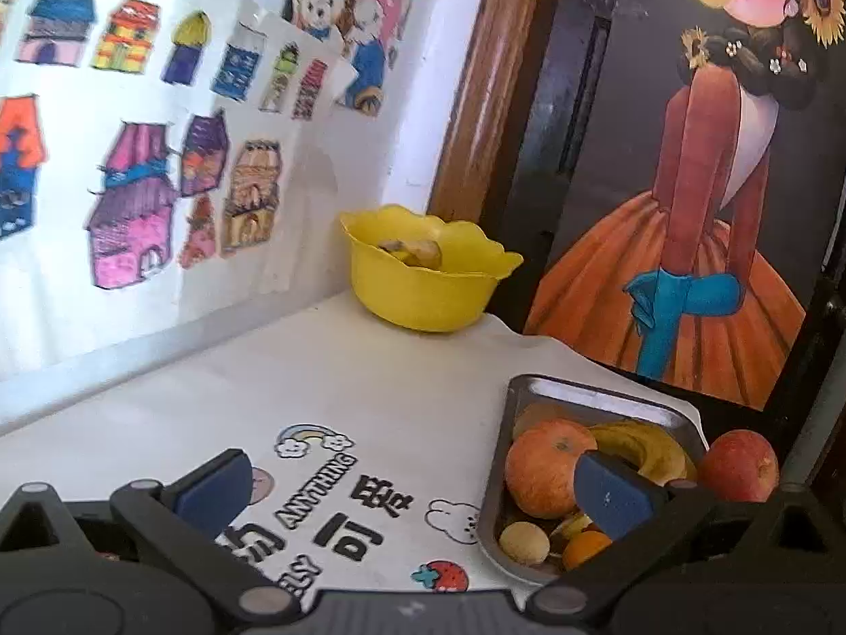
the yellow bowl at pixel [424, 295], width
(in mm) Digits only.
174
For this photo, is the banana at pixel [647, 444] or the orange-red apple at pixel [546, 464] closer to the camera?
orange-red apple
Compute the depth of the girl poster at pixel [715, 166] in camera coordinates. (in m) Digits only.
0.807
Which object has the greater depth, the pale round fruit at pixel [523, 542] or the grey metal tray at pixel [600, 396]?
grey metal tray
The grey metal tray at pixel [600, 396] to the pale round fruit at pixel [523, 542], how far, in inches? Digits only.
11.2
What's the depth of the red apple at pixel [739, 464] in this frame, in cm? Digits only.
30.4
